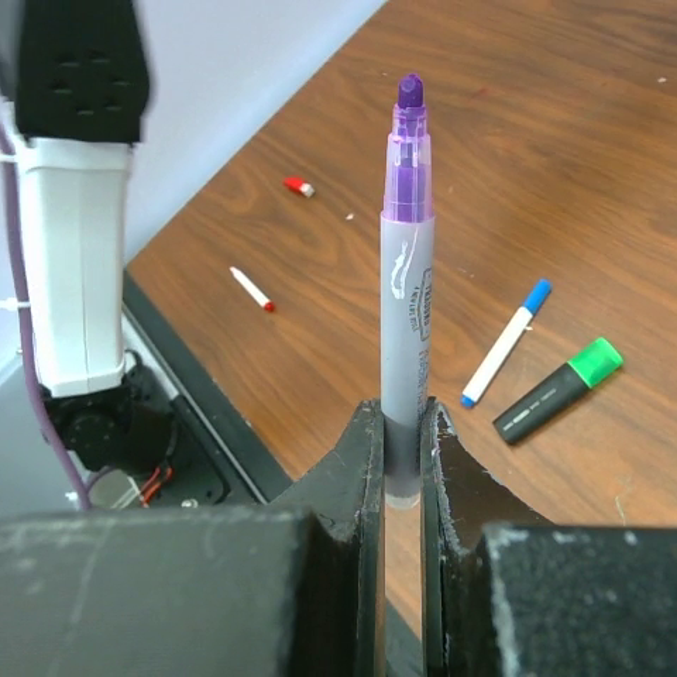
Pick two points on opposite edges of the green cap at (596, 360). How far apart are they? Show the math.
Physical size ≈ 3.1 cm
Endpoints: (580, 375), (612, 348)
Size in pixels = sqrt((612 - 580)^2 + (375 - 348)^2) = 42 px
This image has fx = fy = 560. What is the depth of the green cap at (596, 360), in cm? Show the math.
Distance = focal length * physical size / size in pixels = 560 * 3.1 / 42 = 41.3 cm
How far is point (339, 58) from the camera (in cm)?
70.1
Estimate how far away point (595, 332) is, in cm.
43.4
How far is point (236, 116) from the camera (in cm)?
70.6
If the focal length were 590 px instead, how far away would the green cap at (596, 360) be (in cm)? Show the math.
Distance = focal length * physical size / size in pixels = 590 * 3.1 / 42 = 43.5 cm
